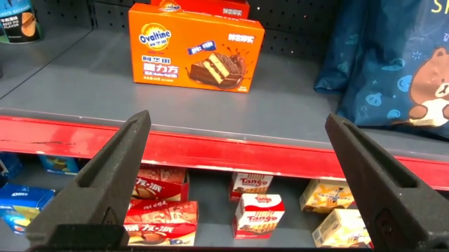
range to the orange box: 31.5 cm
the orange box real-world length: 17.4 cm
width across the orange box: 10.2 cm
